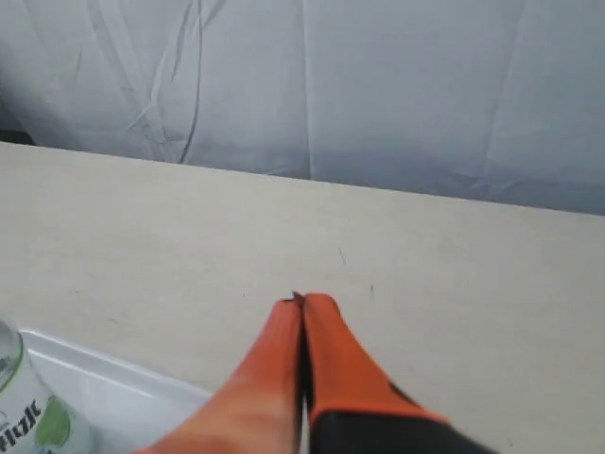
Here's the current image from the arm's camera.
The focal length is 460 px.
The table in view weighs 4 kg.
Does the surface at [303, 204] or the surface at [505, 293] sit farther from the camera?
The surface at [303, 204].
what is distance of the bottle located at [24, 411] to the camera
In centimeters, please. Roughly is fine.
24cm.
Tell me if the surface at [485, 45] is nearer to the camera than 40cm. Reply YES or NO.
NO.
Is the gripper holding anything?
No, the gripper's fingers are closed with nothing visible between them.
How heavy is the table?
The table weighs 4 kg.
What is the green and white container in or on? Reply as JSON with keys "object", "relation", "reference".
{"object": "green and white container", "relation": "in", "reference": "white tray"}
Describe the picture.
An orange and black gripper points over a pale tabletop, with a white tray holding a green and white container at the lower left and a pale grey sheet hanging behind the table.
